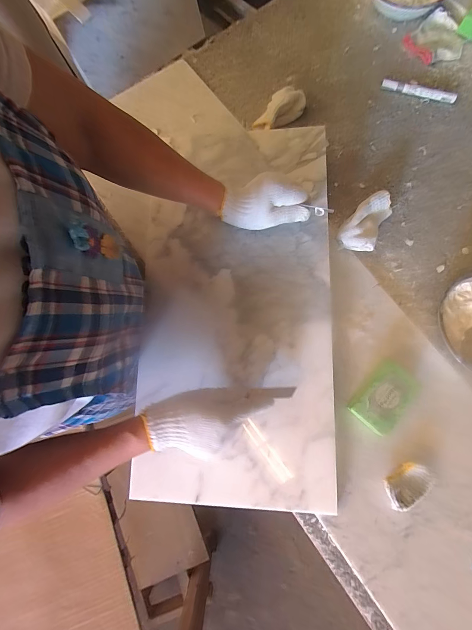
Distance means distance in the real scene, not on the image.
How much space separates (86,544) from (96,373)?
18.86 inches

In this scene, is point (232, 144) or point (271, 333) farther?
point (232, 144)

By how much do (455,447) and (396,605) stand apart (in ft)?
0.732

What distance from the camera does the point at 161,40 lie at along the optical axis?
1.193m

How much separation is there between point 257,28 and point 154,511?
1.294 m

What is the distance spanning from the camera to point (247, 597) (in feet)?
3.396

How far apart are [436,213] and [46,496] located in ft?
2.325

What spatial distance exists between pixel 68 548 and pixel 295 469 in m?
0.456

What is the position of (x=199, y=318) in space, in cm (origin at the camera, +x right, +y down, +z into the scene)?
(-5.9, 0.5, 46.0)

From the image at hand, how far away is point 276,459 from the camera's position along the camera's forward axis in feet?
1.346

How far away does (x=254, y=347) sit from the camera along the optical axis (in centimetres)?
44.5

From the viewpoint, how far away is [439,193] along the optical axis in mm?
518

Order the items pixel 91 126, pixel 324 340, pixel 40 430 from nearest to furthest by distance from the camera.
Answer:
pixel 40 430 < pixel 91 126 < pixel 324 340

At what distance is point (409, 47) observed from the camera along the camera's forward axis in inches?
22.61

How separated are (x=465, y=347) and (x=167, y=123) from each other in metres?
0.637

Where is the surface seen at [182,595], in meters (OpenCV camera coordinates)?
(-0.164, 0.866, 0.881)

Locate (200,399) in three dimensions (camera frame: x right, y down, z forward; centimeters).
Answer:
(-4.6, 10.9, 36.8)

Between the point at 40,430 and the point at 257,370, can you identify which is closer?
the point at 40,430

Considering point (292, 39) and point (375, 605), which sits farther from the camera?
point (292, 39)

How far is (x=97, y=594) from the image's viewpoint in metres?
0.503

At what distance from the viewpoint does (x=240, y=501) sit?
410 mm

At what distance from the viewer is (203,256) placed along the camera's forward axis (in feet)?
1.551

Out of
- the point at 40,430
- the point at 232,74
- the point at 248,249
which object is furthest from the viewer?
the point at 232,74
